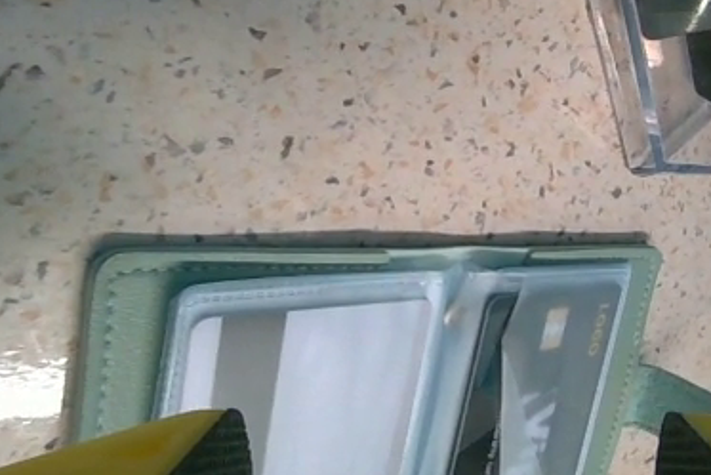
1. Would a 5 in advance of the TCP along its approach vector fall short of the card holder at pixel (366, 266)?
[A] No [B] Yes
A
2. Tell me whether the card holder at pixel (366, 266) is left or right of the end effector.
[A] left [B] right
A
